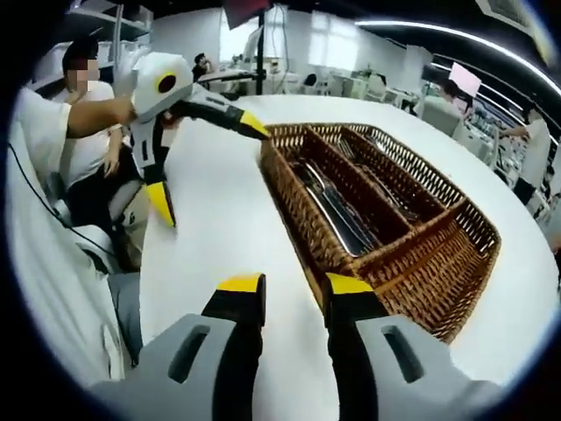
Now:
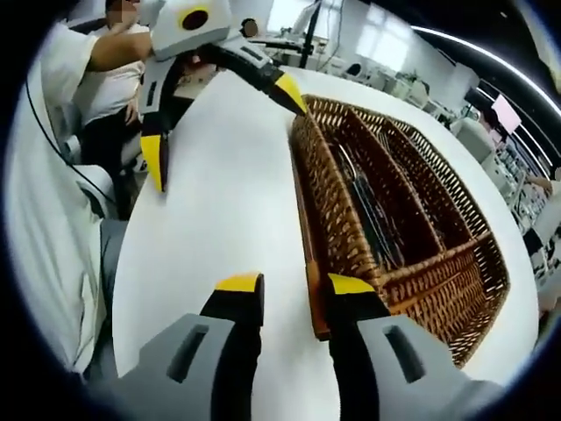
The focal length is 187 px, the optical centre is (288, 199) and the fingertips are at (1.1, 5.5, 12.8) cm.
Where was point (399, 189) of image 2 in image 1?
[362, 187]
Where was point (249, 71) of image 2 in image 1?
[216, 116]
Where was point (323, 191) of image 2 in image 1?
[297, 206]
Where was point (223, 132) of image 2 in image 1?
[205, 173]
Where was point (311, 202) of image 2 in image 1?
[289, 217]
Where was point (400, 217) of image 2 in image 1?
[370, 211]
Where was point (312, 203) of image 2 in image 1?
[290, 218]
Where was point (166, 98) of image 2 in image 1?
[156, 151]
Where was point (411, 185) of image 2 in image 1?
[376, 180]
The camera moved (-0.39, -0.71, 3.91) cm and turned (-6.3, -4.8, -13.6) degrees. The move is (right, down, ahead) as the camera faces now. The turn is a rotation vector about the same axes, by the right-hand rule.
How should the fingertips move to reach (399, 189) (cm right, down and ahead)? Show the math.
Match in image 1: (362, 187)
Lens distortion: too large to triangulate
Estimated depth ~ 16.9 cm
Right of the camera ~ 11.4 cm
Down from the camera ~ -1.0 cm
From the fingertips = (right, down, depth) - fingertips = (11.4, -1.0, 16.9) - (1.1, 5.5, 12.8) = (10.3, -6.5, 4.1) cm
Is that point where the fingertips would close? no
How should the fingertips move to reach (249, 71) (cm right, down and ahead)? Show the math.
Match in image 1: (216, 116)
Lens distortion: too large to triangulate
Estimated depth ~ 15.8 cm
Right of the camera ~ -4.1 cm
Down from the camera ~ -13.3 cm
From the fingertips = (right, down, depth) - fingertips = (-4.1, -13.3, 15.8) - (1.1, 5.5, 12.8) = (-5.2, -18.8, 3.0) cm
Is that point where the fingertips would close? no
